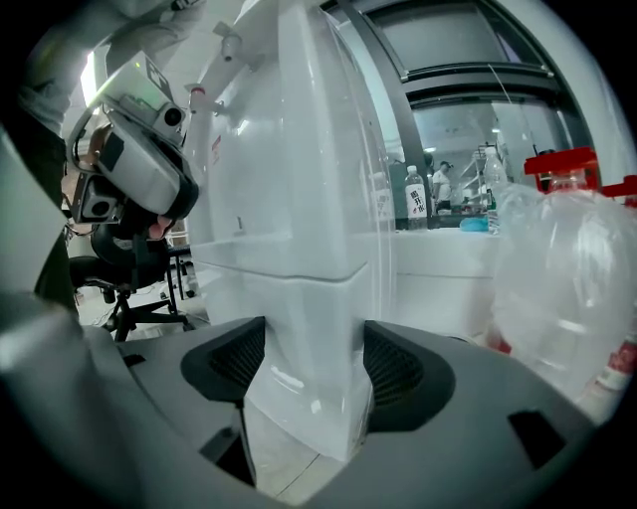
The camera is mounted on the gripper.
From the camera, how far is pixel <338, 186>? 7.4 cm
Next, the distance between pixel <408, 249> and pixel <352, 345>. 34.8 cm
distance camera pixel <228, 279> 11.7 cm
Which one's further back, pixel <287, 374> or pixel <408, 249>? pixel <408, 249>
